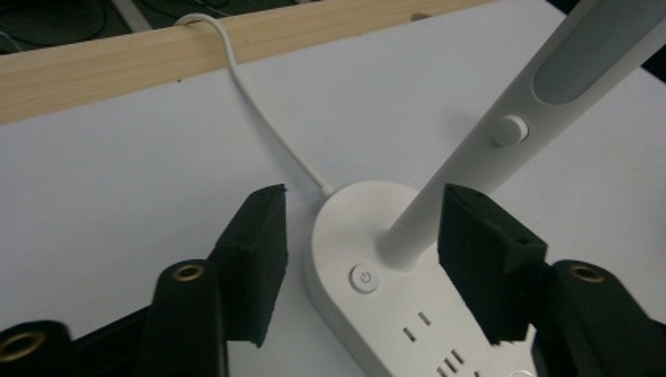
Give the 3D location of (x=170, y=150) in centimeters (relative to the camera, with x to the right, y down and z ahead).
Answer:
(-11.2, -2.7, 23.5)

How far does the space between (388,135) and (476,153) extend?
177mm

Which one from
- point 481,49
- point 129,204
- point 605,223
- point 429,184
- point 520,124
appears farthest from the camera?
point 481,49

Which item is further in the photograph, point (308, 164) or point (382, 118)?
point (382, 118)

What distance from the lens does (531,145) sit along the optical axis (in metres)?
0.106

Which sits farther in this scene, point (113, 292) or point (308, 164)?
point (308, 164)

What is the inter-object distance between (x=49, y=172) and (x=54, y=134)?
0.030m

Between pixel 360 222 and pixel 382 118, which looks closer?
pixel 360 222

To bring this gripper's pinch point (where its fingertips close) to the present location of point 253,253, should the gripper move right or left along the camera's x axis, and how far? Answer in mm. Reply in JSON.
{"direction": "left", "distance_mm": 26}

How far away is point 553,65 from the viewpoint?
0.299 ft

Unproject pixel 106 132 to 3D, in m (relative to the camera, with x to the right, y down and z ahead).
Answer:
(-0.155, -0.038, 0.231)

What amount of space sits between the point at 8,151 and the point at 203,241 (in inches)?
5.24

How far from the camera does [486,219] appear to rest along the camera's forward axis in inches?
3.13

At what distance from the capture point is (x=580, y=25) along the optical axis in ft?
0.279

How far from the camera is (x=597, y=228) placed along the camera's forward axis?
0.960 ft

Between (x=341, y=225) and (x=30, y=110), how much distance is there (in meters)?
0.249

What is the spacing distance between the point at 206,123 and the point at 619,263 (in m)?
0.348

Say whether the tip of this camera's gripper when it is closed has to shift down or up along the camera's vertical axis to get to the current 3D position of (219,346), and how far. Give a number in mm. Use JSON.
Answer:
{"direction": "down", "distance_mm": 16}

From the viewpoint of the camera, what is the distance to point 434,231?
0.512 ft

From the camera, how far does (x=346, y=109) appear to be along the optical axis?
0.297 meters

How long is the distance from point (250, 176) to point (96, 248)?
99 millimetres

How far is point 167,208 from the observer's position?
0.212 meters

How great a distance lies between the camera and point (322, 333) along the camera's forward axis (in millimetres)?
195

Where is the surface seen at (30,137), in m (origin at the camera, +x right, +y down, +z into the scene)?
(-0.194, -0.033, 0.217)

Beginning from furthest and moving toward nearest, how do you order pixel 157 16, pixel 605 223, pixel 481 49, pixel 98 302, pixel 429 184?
pixel 157 16 → pixel 481 49 → pixel 605 223 → pixel 98 302 → pixel 429 184

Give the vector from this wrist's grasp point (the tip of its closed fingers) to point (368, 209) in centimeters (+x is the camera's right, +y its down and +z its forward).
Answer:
(1.2, 0.5, 9.6)

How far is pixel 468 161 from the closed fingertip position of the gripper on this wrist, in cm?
4.1
